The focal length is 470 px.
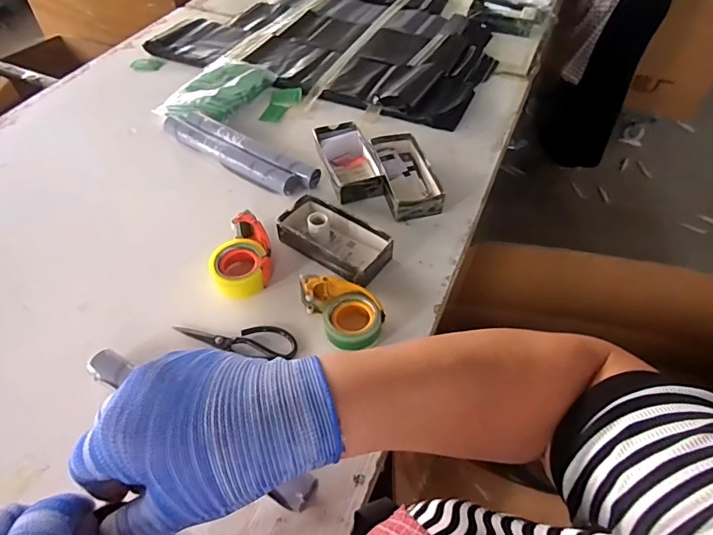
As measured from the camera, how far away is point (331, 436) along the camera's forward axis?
0.231 meters

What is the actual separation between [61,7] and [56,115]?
132.0 cm

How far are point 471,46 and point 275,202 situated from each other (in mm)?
888

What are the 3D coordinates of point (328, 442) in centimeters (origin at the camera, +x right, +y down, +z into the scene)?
(-1.4, 8.7, 23.1)

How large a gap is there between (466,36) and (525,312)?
0.945 m

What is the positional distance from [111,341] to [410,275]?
561mm

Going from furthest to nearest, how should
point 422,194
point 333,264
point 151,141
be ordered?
1. point 151,141
2. point 422,194
3. point 333,264

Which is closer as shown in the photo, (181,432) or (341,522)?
(181,432)

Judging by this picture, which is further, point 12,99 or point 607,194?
point 607,194

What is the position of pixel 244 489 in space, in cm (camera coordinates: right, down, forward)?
(-5.2, 10.4, 21.9)

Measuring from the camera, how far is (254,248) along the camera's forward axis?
857 mm

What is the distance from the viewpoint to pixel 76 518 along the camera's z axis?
23.1 cm

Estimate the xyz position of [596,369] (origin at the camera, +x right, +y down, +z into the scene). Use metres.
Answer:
(0.157, 0.067, 0.306)

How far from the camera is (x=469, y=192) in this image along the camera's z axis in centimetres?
105.5

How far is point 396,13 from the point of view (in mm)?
1612

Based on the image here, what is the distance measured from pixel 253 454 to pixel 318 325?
1.935 ft

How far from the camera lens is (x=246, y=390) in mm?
230

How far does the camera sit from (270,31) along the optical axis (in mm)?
1482

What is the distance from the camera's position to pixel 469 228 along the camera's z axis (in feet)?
3.215

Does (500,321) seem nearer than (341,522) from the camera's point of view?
No

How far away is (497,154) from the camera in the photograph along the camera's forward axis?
3.749 ft

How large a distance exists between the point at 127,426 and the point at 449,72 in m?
1.353

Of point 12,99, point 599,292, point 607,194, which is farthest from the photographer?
point 607,194
